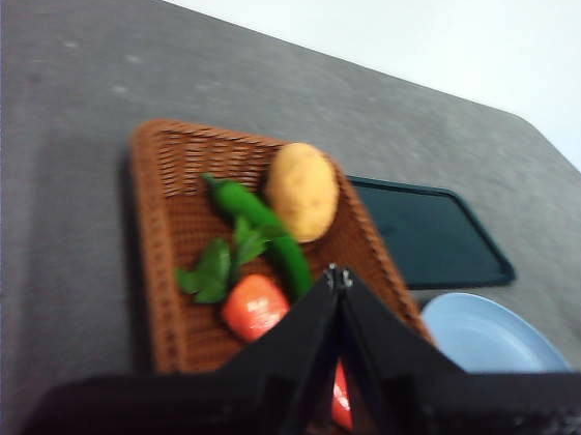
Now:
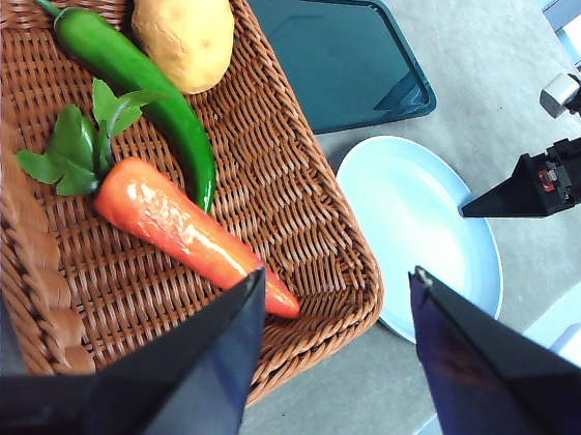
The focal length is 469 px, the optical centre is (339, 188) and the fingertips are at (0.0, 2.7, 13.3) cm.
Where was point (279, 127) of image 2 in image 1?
[369, 268]
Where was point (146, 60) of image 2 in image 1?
[271, 214]
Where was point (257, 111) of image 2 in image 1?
[351, 255]
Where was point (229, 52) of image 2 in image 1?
[332, 212]
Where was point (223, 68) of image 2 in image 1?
[326, 223]
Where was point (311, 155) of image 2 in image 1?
[395, 290]
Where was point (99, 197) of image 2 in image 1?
[225, 305]
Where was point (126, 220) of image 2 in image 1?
[243, 323]
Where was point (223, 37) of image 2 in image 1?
[328, 200]
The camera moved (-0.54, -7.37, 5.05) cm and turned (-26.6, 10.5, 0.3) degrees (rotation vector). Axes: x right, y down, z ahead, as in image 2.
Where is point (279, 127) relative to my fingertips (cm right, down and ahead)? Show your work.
In image 1: (369, 268)
Lens distortion: small
Corrected for the turn = (369, 268) rotated by (26.6, -10.5, -0.3) degrees = (281, 45)
Disparity in y = 45 − 127 = -82 px
Pixels from centre = 45 − 188 = -143 px
Depth = (focal length × move down − pixels from centre × move ahead) ÷ disparity = (469 × (-7.37) − (-143) × 5.05) ÷ (-82) = (-3456.53 − (-722.15)) ÷ (-82) = -2734.38 ÷ (-82) = 33.3 cm
Right of the camera = (x − centre x) × depth ÷ focal length = (279 − 339) × 33.3 ÷ 469 = -4.3 cm
Down from the camera = (y − centre y) × depth ÷ focal length = (127 − 188) × 33.3 ÷ 469 = -4.3 cm
Offset = (right, down, depth) − fingertips = (-4.3, -4.3, 33.3) − (0.0, 2.7, 13.3) = (-4.3, -7.0, 20.0) cm
Would the fingertips close on that exact spot? no
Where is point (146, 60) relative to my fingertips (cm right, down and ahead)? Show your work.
In image 1: (271, 214)
Lens distortion: small
Corrected for the turn = (271, 214) rotated by (26.6, -10.5, -0.3) degrees = (167, -20)
Disparity in y = -20 − 60 = -80 px
Pixels from centre = -20 − 188 = -208 px
Depth = (focal length × move down − pixels from centre × move ahead) ÷ disparity = (469 × (-7.37) − (-208) × 5.05) ÷ (-80) = (-3456.53 − (-1050.4)) ÷ (-80) = -2406.13 ÷ (-80) = 30.1 cm
Right of the camera = (x − centre x) × depth ÷ focal length = (146 − 339) × 30.1 ÷ 469 = -12.4 cm
Down from the camera = (y − centre y) × depth ÷ focal length = (60 − 188) × 30.1 ÷ 469 = -8.2 cm
Offset = (right, down, depth) − fingertips = (-12.4, -8.2, 30.1) − (0.0, 2.7, 13.3) = (-12.4, -10.9, 16.8) cm
Would the fingertips close on that exact spot? no
